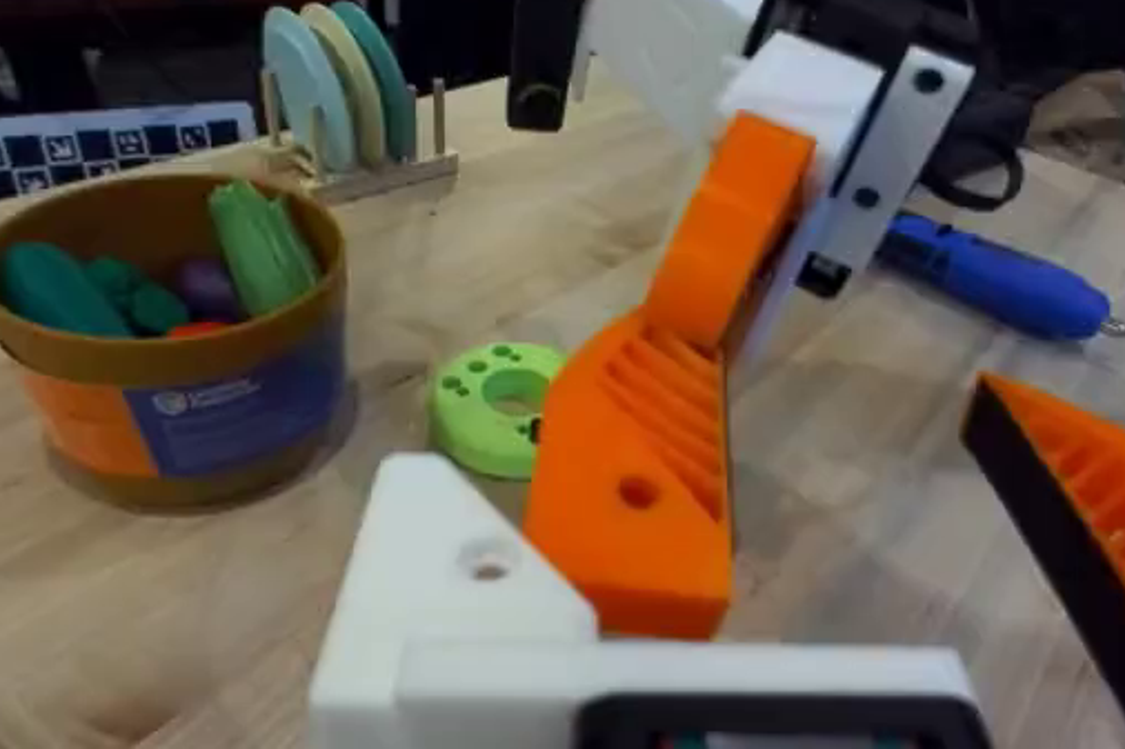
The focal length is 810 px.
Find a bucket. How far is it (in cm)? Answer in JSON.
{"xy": [185, 416], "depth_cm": 30.9}
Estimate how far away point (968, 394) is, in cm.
49.2
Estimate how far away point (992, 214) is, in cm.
71.8
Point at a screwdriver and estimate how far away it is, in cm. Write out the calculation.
Position in the image: (1014, 285)
Endpoints: (998, 319), (1023, 255)
Apparent size = sqrt((1023 - 998)^2 + (319 - 255)^2) = 69 px
Real size: about 4.5 cm
Depth = focal length * real size / apparent size = 810 * 4.5 / 69 = 52.8 cm
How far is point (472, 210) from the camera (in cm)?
60.1
